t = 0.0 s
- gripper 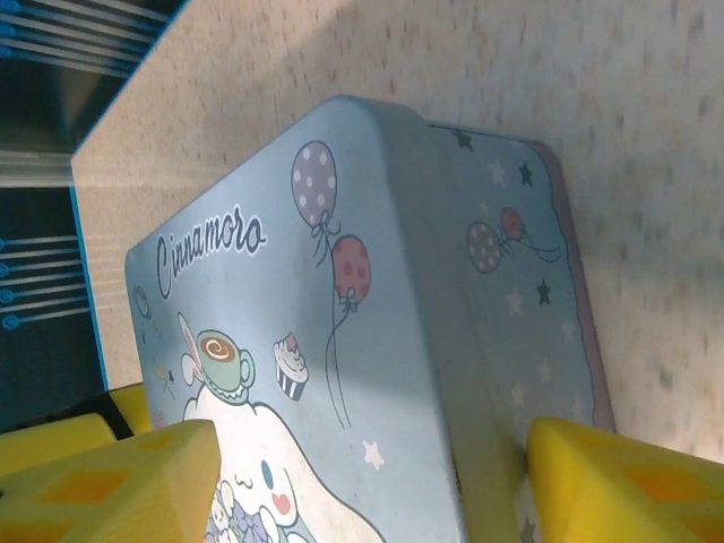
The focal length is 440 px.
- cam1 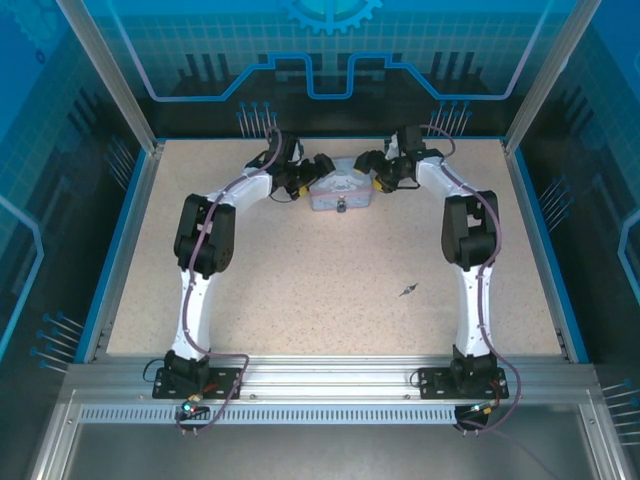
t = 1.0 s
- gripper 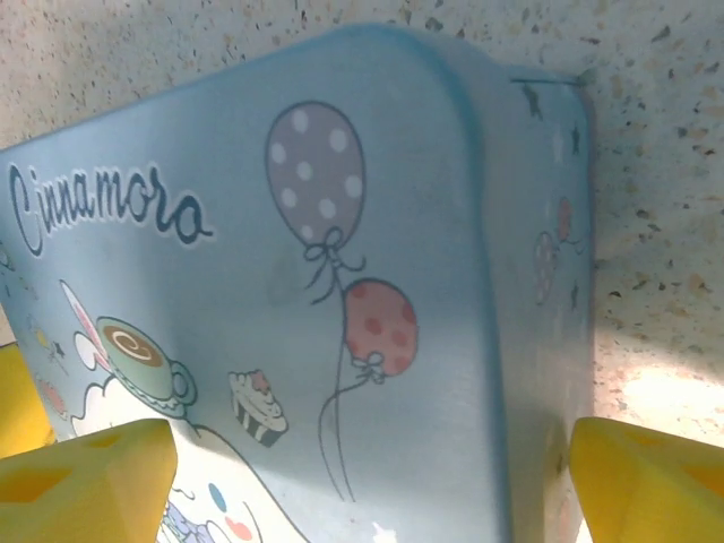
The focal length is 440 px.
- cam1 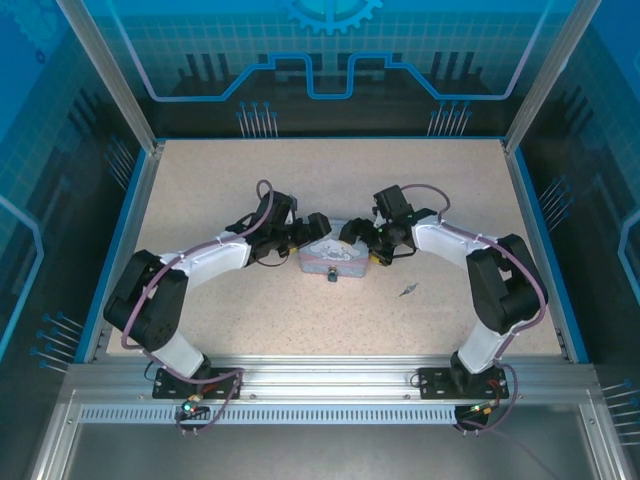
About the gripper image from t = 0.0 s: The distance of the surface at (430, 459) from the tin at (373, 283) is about 3.4 cm.
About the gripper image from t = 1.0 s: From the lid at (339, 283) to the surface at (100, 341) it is 8.3 cm.
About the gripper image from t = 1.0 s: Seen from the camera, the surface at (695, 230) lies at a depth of 9.4 cm.
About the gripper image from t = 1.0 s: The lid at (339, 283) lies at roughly 6.1 cm from the camera.
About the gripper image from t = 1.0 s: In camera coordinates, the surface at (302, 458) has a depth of 7.7 cm.
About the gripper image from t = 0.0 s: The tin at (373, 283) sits 8.5 cm from the camera.
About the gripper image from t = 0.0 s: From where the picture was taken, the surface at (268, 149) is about 10.6 cm away.
